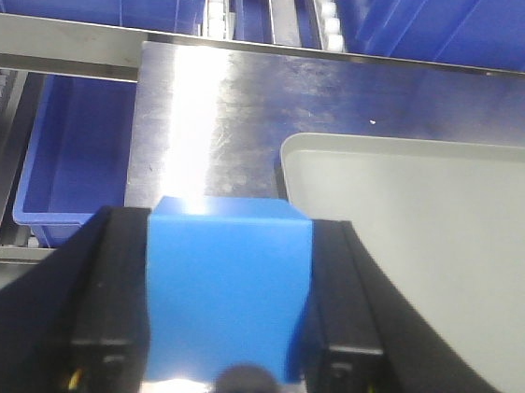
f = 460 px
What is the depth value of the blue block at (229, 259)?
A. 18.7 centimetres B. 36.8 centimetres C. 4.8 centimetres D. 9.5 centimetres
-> D
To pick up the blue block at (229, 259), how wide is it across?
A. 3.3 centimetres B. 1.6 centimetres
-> A
